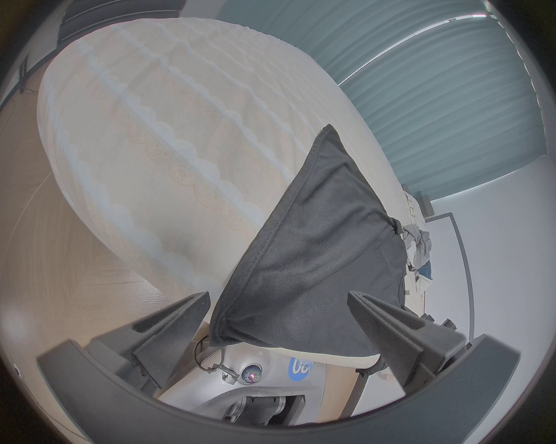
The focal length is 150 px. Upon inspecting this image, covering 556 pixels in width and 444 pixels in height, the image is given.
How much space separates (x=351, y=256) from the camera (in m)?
0.215

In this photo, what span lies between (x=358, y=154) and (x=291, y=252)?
0.424 metres

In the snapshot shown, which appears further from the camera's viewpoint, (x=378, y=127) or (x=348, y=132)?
(x=378, y=127)

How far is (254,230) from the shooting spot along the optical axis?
0.137 m

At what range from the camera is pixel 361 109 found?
3.641 feet

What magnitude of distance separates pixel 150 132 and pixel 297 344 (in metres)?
0.250

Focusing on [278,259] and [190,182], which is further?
[278,259]

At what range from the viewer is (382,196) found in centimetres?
46.4

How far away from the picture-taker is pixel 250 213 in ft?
0.456

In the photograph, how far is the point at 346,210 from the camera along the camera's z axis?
24.1cm

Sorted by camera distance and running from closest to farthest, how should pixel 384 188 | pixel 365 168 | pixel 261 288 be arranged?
pixel 261 288, pixel 365 168, pixel 384 188

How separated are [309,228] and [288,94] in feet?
0.905

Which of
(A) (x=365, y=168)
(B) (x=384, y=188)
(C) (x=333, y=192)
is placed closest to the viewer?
(C) (x=333, y=192)

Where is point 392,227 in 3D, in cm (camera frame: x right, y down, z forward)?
(39.5, 1.9, 43.8)

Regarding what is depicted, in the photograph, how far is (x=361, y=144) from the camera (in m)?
0.495

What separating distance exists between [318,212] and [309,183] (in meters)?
0.043

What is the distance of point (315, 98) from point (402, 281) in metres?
0.631

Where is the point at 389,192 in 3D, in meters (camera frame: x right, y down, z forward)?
(0.521, -0.136, 0.596)

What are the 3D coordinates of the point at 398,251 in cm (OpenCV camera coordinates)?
(41.7, 10.0, 42.7)

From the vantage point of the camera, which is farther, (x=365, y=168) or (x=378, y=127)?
(x=378, y=127)

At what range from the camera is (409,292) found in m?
0.523

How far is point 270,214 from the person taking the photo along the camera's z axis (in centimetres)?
15.2

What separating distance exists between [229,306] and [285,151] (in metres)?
0.190
